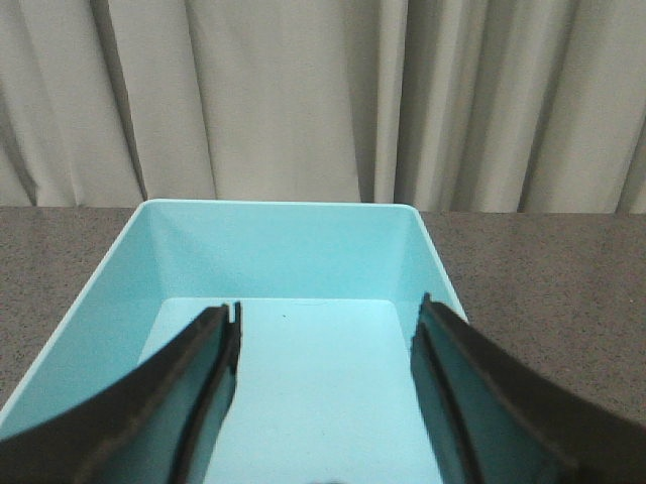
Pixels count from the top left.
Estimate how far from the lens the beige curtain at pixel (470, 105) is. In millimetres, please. Approximately 637 millimeters
